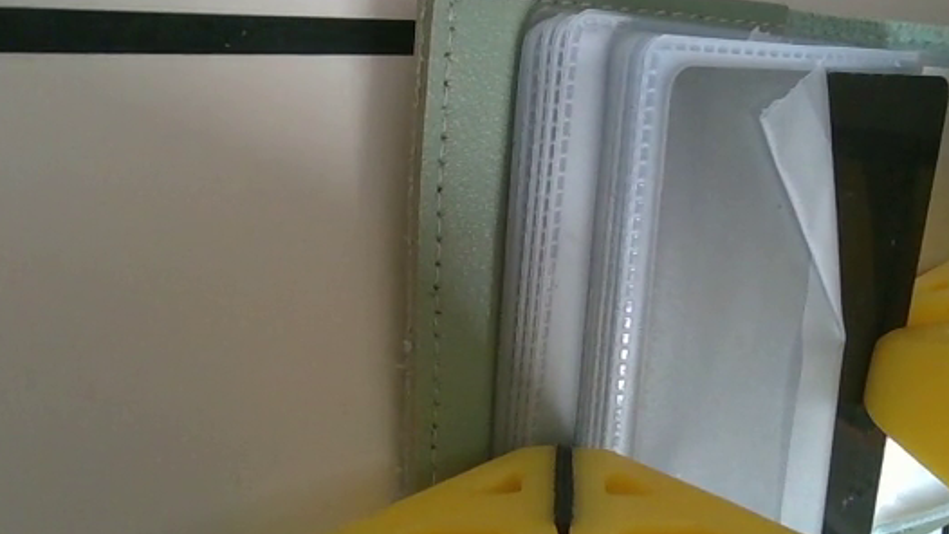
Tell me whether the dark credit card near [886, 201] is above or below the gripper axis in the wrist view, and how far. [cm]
up 2.9
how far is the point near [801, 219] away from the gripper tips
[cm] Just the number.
4.7
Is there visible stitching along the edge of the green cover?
Yes, a line of stitching runs along the edge of the green cover.
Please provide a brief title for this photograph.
Card Holder with Clear Sleeves
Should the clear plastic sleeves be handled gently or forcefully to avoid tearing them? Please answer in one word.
Gently
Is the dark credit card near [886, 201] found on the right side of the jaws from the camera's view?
Yep.
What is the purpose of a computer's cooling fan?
A cooling fan moves air through the computer to carry heat away from its components.
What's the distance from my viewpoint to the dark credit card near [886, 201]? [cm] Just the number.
10.5
